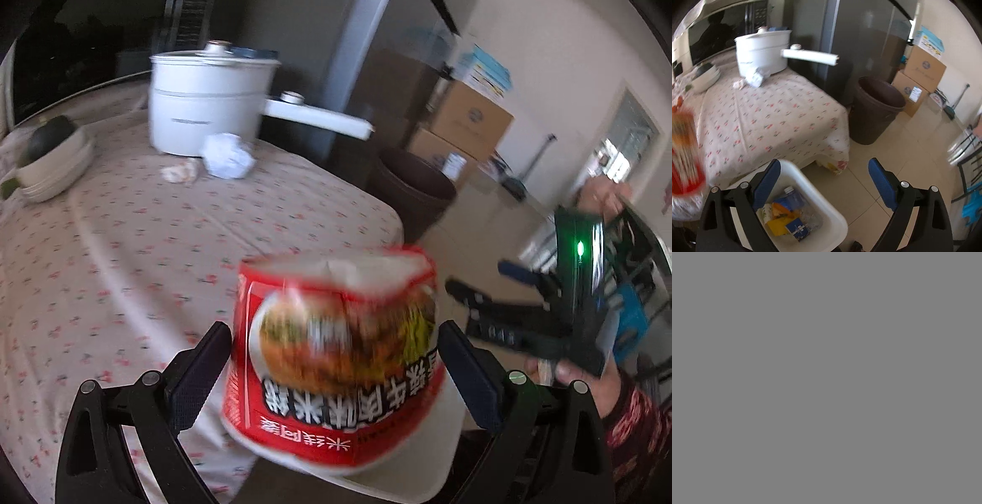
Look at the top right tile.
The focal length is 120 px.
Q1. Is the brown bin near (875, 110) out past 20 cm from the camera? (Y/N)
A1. Y.

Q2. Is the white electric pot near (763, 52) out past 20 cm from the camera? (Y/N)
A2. Y.

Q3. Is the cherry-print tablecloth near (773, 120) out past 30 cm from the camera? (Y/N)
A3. N.

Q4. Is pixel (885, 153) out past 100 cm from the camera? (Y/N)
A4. N.

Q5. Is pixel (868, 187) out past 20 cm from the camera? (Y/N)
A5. Y.

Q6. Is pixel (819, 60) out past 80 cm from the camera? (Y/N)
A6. N.

